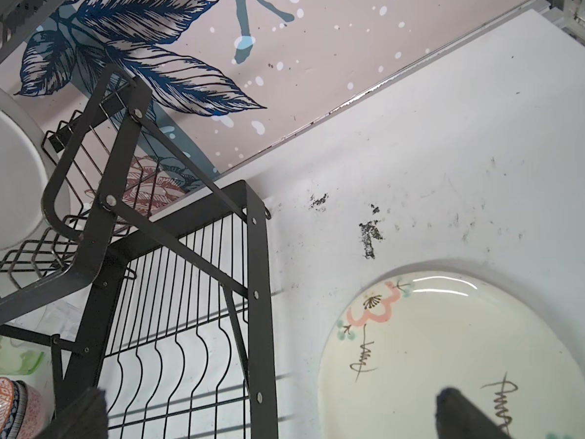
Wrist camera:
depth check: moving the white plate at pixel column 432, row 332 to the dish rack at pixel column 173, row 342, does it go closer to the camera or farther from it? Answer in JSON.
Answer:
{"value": "farther"}
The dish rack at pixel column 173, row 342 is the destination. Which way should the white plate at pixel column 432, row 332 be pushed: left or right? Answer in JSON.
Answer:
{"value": "left"}
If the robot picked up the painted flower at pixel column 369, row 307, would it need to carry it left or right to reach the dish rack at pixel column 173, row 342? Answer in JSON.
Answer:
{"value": "left"}
